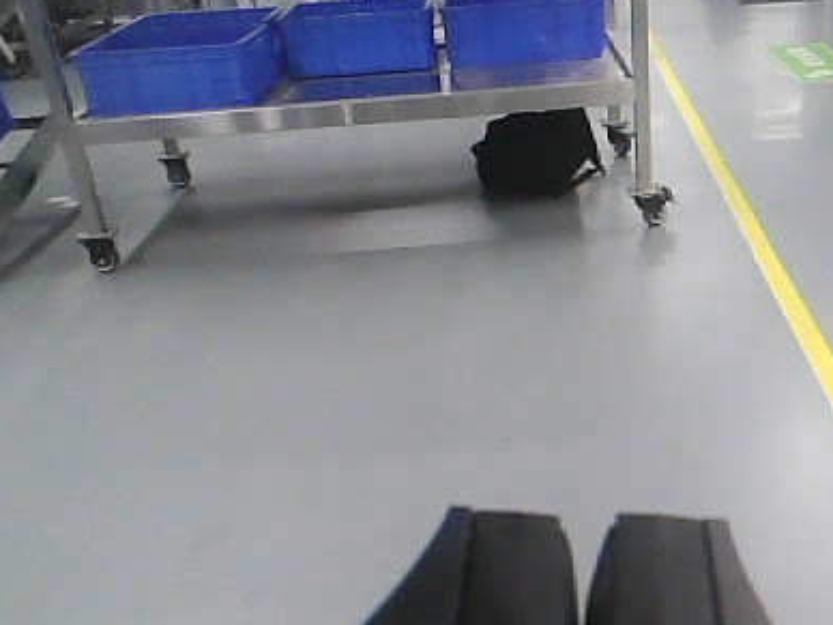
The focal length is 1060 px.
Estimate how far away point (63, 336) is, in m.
2.40
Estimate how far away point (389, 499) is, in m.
1.73
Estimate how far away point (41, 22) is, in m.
2.47
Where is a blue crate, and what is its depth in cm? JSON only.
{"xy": [177, 59], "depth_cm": 258.2}
